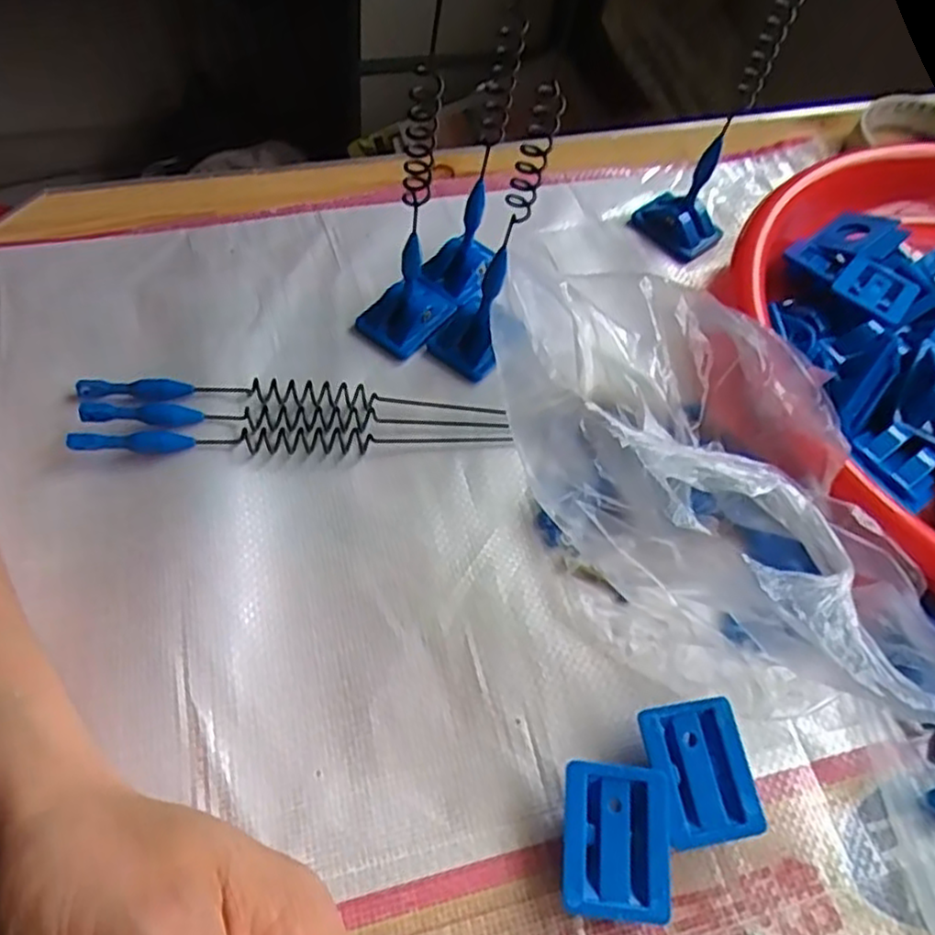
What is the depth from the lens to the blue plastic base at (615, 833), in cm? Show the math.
Edges: (617, 764), (617, 922)
True size across the view ≈ 5.3 cm
Apparent size = 922 - 764 = 158 px
Focal length ≈ 720 px
Depth = focal length × true size / apparent size = 720 × 5.3 / 158 = 24.2 cm
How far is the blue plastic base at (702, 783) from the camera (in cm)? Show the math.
Edges: (682, 702), (721, 844)
True size across the view ≈ 5.2 cm
Apparent size = √((721 - 682)² + (844 - 702)²) = 147 px
Depth = focal length × true size / apparent size = 720 × 5.2 / 147 = 25.5 cm
